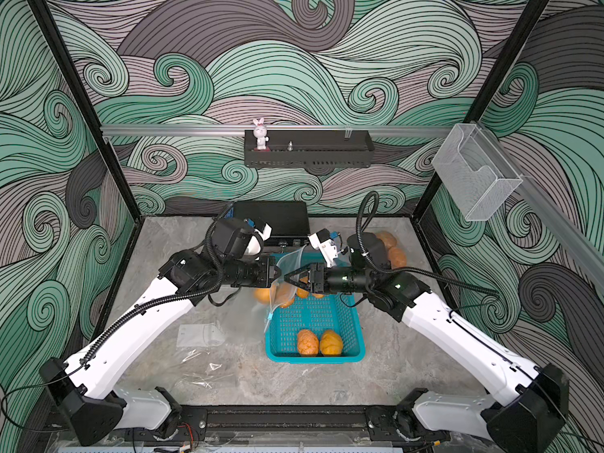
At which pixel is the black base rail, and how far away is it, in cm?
(191, 419), 76.1 cm
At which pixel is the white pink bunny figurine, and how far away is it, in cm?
(260, 131), 90.5 cm
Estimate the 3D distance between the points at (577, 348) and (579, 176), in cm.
37.4
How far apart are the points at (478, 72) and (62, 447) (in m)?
1.491
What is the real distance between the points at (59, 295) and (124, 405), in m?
0.498
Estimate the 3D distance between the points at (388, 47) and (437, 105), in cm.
25.9
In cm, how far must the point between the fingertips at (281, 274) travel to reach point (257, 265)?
10.7
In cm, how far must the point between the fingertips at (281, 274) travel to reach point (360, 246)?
20.6
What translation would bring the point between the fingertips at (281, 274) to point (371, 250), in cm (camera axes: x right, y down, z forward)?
15.7, -6.0, -13.8
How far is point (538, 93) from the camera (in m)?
0.730
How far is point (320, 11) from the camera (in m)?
0.743
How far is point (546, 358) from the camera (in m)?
0.715
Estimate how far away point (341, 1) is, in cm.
73.0
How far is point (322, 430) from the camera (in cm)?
75.5
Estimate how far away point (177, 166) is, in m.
1.111
